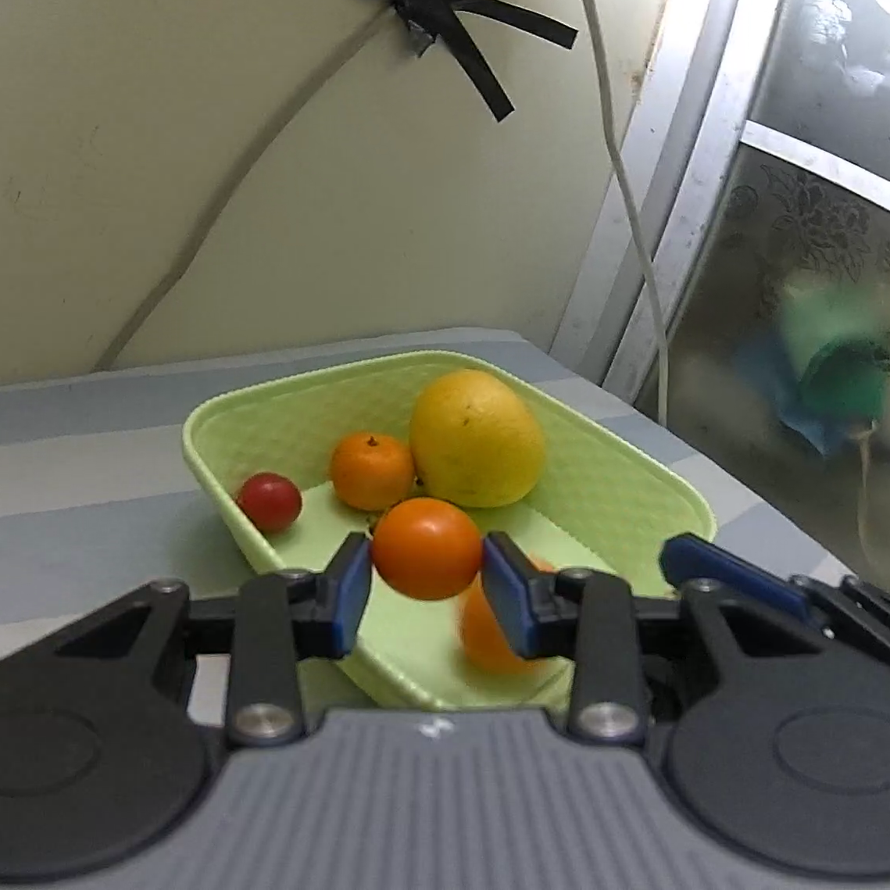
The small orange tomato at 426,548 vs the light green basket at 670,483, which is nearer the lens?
The small orange tomato is in front.
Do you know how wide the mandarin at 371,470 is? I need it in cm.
Roughly 3.7 cm.
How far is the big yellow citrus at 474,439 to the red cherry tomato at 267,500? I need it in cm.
8.7 cm
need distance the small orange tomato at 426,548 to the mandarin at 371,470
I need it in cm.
That's roughly 10.1 cm.
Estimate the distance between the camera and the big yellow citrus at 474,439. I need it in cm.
23.7 cm.
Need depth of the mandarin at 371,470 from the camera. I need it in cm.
Estimated at 24.3 cm.
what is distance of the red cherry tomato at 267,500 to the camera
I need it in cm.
21.9 cm, roughly.
